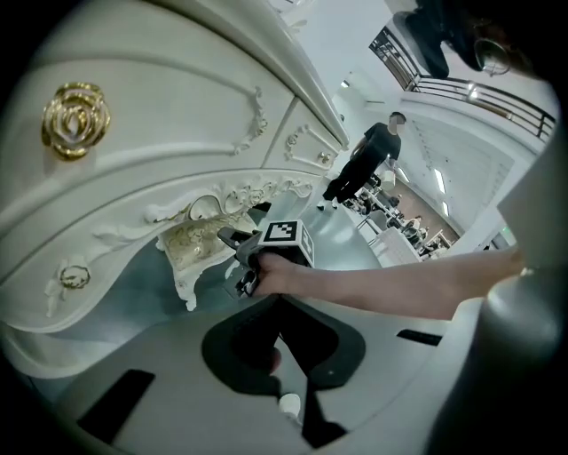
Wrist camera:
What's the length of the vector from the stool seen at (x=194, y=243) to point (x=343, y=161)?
4636 mm
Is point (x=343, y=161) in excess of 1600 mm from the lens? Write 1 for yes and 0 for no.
1
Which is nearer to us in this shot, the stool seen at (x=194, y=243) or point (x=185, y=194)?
point (x=185, y=194)
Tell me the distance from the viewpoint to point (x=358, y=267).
1357 mm
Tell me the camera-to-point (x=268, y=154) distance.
195 mm
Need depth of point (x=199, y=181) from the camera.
131 mm
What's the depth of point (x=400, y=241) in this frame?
1753 mm
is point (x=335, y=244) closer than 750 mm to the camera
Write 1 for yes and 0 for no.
0
